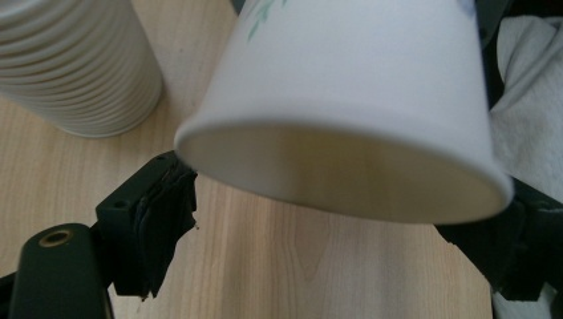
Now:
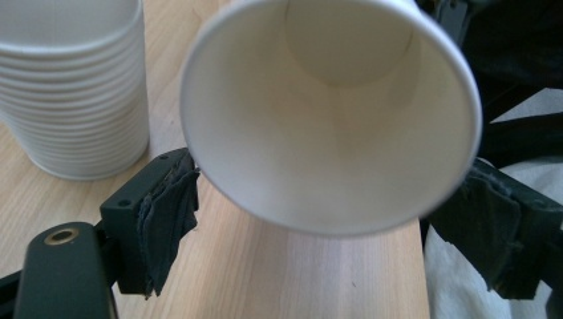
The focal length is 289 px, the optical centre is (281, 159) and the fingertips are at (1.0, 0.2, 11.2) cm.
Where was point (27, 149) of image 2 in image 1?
[44, 118]
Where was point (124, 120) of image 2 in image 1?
[125, 69]
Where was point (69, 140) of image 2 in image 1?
[79, 105]
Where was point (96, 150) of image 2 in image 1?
[110, 108]
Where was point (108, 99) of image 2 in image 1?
[99, 53]
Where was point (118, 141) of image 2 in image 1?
[130, 92]
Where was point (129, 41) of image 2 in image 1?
out of view
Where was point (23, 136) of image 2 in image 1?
[33, 109]
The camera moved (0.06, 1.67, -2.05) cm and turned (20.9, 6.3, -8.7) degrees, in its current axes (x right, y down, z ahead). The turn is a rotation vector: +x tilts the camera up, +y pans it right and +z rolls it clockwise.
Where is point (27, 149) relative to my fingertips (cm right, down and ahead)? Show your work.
In image 1: (44, 118)
Lens distortion: small
Without the rotation = (44, 118) rotated by (-20.9, -6.3, 8.7) degrees = (-10, 184)
Shift in x = -10 - 27 = -37 px
Pixels from centre = -10 - 281 = -291 px
Depth = (focal length × move right - pixels from centre × move ahead) / shift = (289 × 0.06 - (-291) × (-2.05)) / (-37) = (17.34 - 596.55) / (-37) = -579.21 / (-37) = 15.7 cm
Right of the camera ≈ -14.0 cm
Down from the camera ≈ -0.6 cm
Offset = (right, down, depth) - fingertips = (-14.0, -0.6, 15.7) - (1.0, 0.2, 11.2) = (-15.0, -0.8, 4.5) cm
Between the fingers? no
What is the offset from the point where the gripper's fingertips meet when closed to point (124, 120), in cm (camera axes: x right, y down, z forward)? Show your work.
In image 1: (125, 69)
Lens distortion: small
Without the rotation = (125, 69) rotated by (-20.9, -6.3, 8.7) degrees = (100, 150)
Shift in y = 150 - 120 = 30 px
Pixels from centre = 150 - 159 = -9 px
Depth = (focal length × move down - pixels from centre × move ahead) / shift = (289 × 1.67 - (-9) × (-2.05)) / 30 = (482.63 - 18.45) / 30 = 464.18 / 30 = 15.5 cm
Right of the camera = (x - centre x) × depth / focal length = (124 - 281) × 15.5 / 289 = -8.4 cm
Down from the camera = (y - centre y) × depth / focal length = (120 - 159) × 15.5 / 289 = -2.1 cm
Offset = (right, down, depth) - fingertips = (-8.4, -2.1, 15.5) - (1.0, 0.2, 11.2) = (-9.4, -2.3, 4.3) cm
Between the fingers? no
